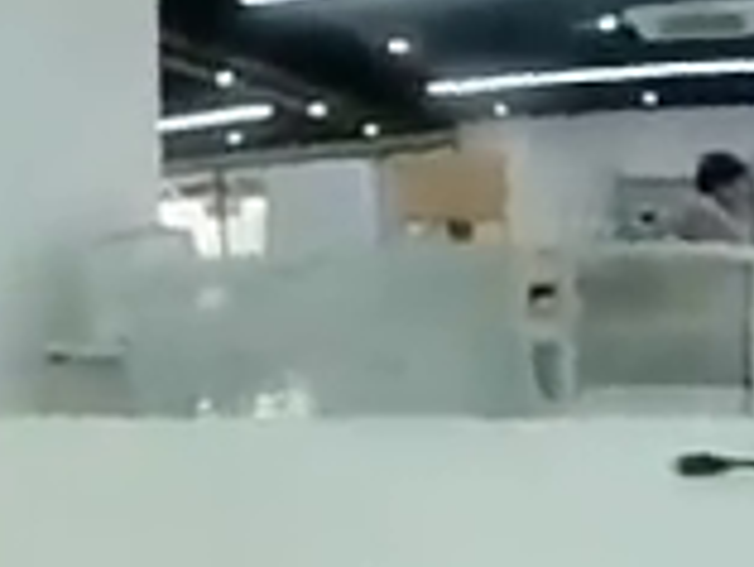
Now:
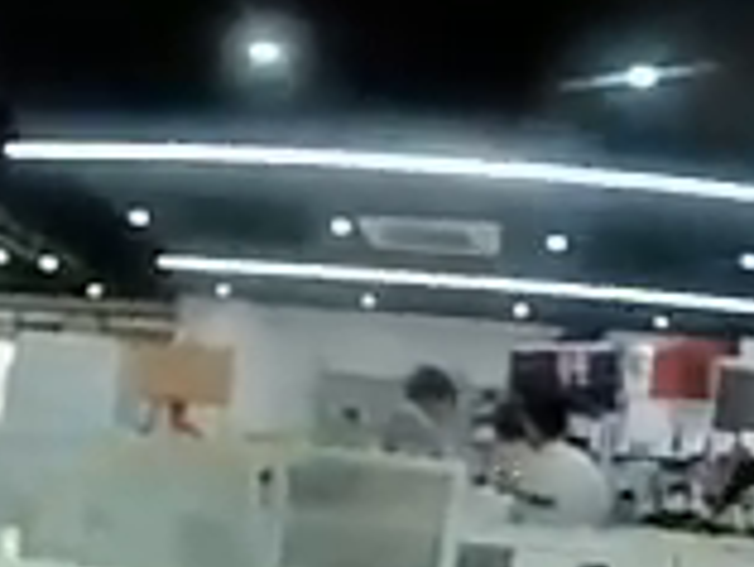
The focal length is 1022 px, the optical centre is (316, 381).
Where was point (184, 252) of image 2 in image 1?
[452, 75]
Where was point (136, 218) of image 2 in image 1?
[396, 47]
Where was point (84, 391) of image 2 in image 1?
[345, 220]
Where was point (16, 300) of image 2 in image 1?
[291, 152]
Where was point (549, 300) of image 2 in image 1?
out of view
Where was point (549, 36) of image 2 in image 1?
out of view
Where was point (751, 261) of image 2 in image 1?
out of view
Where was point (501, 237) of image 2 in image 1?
out of view
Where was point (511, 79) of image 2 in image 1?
out of view
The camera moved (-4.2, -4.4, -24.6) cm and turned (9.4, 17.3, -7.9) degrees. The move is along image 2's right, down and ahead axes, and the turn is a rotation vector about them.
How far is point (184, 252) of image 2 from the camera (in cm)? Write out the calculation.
Same point in image 1: (452, 75)
Lens distortion: too large to triangulate
Depth ≈ 529.2 cm
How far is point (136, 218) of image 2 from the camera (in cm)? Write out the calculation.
Same point in image 1: (396, 47)
Lens distortion: too large to triangulate
Depth ≈ 529.4 cm
